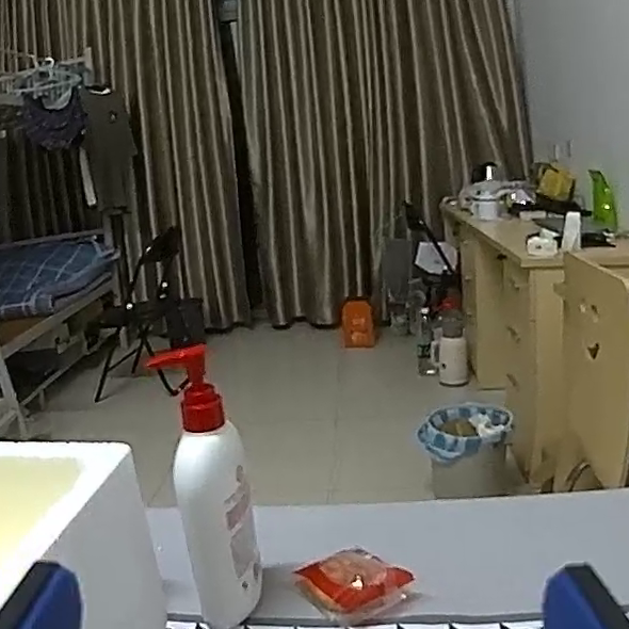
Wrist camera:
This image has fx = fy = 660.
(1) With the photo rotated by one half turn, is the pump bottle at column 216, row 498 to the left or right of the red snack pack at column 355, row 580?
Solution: right
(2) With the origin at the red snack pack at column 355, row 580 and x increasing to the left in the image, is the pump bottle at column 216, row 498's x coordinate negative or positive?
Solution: positive
